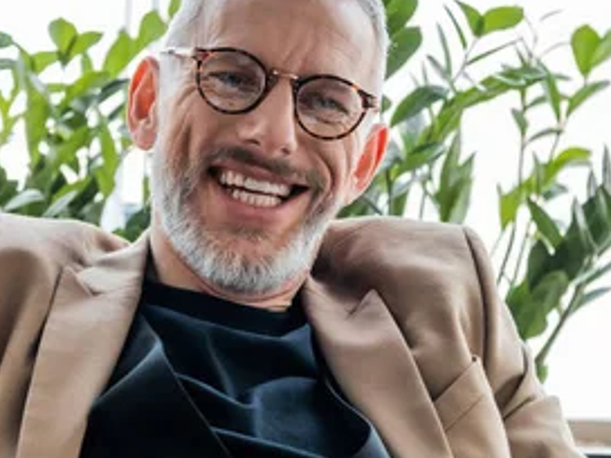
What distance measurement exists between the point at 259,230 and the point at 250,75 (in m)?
0.17

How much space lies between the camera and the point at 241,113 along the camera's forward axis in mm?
1608

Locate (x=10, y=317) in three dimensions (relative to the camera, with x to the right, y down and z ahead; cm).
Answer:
(-31, 9, 153)

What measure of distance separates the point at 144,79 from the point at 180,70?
10cm

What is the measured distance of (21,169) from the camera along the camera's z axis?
2.72 m

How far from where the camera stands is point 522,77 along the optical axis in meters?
2.12

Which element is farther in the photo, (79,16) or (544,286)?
(79,16)

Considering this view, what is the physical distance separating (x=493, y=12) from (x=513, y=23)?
0.11 ft

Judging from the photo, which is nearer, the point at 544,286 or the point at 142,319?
the point at 142,319

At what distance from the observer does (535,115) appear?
108 inches

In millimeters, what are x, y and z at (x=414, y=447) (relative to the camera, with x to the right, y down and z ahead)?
(114, 229, 1531)

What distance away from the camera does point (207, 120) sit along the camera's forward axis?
63.6 inches

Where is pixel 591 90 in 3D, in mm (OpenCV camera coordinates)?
(437, -211, 2213)

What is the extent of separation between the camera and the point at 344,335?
163 centimetres

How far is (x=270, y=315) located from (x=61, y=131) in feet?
2.28

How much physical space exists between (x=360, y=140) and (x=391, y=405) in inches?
12.6

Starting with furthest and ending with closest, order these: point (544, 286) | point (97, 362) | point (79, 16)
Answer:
point (79, 16) → point (544, 286) → point (97, 362)

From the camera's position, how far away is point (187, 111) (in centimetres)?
163

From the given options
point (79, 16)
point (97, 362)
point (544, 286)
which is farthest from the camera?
point (79, 16)

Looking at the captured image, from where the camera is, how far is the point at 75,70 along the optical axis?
281 cm

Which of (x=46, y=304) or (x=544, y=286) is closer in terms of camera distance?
(x=46, y=304)

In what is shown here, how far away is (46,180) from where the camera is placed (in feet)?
7.09

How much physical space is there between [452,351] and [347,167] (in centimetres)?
24
